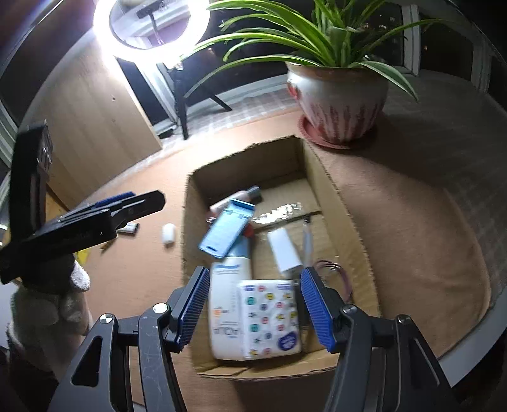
Q1. Which way should the potted plant be pushed to move it toward the middle of the photo, right or left?
A1. Left

Q2. If you traced a finger across the picture starting from its right side, would it hit the potted plant after the white bottle near (x=227, y=304)?
A2. No

Q3. If a sonar at the camera pinged, whose echo would come back first, the patterned tissue pack or the pinkish tube?
A3. The patterned tissue pack

Q4. If someone viewed this photo upside down, would the potted plant look higher than the pinkish tube to them?
A4. No

Q5. Which side of the photo, bottom or top, should a crop start from so that the patterned tissue pack disappears before the pinkish tube?
A5. Bottom

